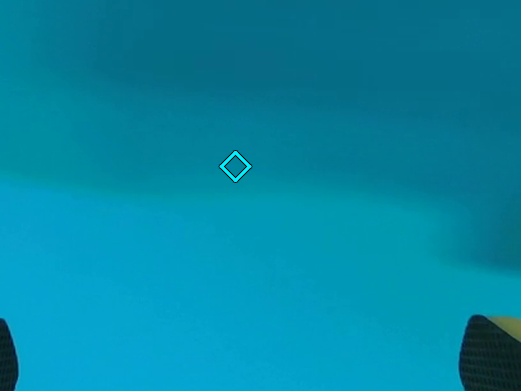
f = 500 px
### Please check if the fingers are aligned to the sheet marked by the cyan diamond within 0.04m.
yes

